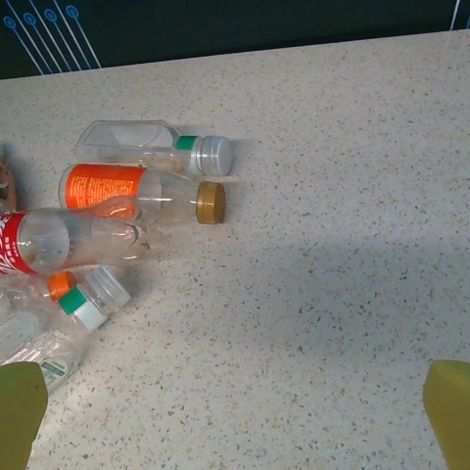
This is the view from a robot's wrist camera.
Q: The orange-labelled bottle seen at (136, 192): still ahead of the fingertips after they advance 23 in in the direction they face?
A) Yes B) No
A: B
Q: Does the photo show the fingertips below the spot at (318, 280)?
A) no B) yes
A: B
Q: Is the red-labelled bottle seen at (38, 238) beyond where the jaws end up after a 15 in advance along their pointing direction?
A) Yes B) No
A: B
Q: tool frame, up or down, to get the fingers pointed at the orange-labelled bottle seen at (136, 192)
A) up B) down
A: B
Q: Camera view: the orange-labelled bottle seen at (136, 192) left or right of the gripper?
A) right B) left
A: B
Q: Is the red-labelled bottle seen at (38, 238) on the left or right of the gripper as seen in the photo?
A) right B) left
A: B
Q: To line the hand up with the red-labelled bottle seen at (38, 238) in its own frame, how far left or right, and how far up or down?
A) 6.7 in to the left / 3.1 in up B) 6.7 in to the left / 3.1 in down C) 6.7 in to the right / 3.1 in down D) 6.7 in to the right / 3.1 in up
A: B
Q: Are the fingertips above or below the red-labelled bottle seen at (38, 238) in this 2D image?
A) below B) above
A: A
